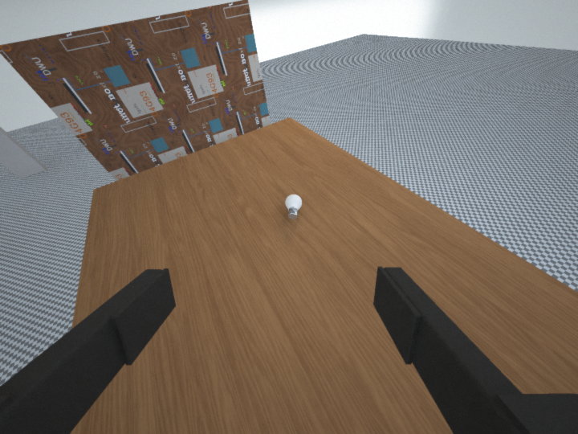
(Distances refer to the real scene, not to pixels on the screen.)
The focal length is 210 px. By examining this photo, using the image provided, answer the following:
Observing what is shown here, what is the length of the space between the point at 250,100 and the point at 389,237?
0.64 metres

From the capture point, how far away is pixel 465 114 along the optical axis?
1.86 m

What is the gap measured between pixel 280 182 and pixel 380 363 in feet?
1.01

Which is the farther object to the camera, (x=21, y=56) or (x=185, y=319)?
(x=21, y=56)

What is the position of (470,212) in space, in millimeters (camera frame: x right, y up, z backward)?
(996, 24, -1153)

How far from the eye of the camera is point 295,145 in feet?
1.61

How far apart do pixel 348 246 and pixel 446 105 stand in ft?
8.19

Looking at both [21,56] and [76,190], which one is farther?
[76,190]

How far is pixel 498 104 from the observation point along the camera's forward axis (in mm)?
1920

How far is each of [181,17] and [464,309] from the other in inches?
30.66

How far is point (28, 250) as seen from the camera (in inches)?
53.62

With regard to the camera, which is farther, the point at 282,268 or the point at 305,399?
the point at 282,268

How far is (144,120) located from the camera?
0.59 metres

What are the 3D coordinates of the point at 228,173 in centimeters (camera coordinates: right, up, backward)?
(-12.9, 9.3, -44.9)

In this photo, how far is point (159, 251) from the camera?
0.33 meters

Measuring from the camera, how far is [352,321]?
230 mm

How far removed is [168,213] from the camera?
384mm
